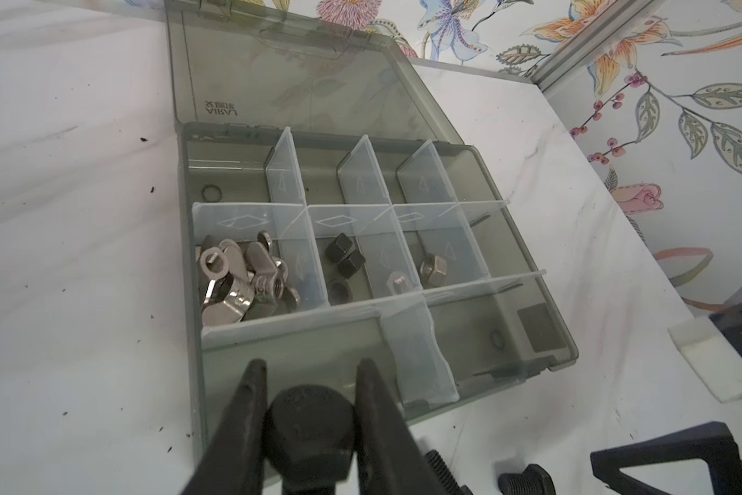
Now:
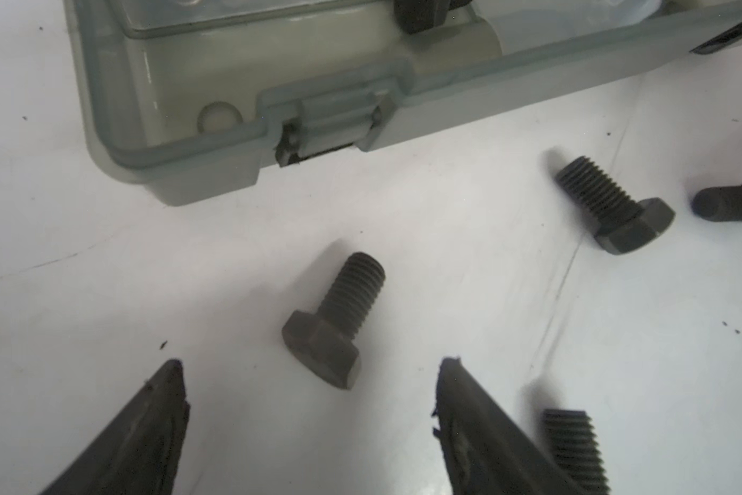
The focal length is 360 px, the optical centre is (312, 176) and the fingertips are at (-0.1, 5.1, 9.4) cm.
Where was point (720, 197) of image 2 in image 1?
[508, 483]
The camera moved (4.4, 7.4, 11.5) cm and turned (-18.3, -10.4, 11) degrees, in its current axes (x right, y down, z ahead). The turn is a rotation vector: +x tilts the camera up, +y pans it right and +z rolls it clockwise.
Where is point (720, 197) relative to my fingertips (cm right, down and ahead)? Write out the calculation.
In image 1: (508, 483)
Lens distortion: small
Corrected for the turn = (508, 483) rotated by (18.3, 10.4, -11) degrees = (599, 304)
Parallax in x = 599 − 720 = -121 px
Pixels from centre = 599 − 312 = 287 px
Depth = (focal length × move right − pixels from centre × move ahead) ÷ parallax = (360 × 4.4 − 287 × 11.5) ÷ (-121) = (1584 − 3300.5) ÷ (-121) = -1716.5 ÷ (-121) = 14.2 cm
Right of the camera = (x − centre x) × depth ÷ focal length = (720 − 312) × 14.2 ÷ 360 = 16.1 cm
Down from the camera = (y − centre y) × depth ÷ focal length = (197 − 176) × 14.2 ÷ 360 = 0.8 cm
From the fingertips = (right, down, depth) − fingertips = (16.1, 0.8, 14.2) − (-0.1, 5.1, 9.4) = (16.2, -4.3, 4.8) cm
Between the fingers? no
